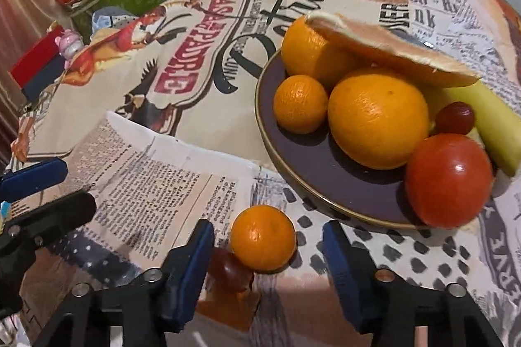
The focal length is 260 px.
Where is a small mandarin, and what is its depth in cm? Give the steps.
Location: (300, 103)
Opposite edges: (300, 75), (300, 134)
Span in pixels = 134 - 75 = 59 px
Physical span ≈ 3.6 cm
Depth = focal length × physical span / span in pixels = 260 × 3.6 / 59 = 15.9 cm
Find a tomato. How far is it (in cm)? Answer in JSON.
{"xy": [448, 180], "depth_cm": 9.3}
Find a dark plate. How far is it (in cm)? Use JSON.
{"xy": [316, 176], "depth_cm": 14.4}
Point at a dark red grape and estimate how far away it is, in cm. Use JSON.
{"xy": [229, 269], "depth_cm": 12.2}
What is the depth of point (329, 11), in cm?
29.2
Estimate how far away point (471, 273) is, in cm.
11.0
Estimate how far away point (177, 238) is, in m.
0.14
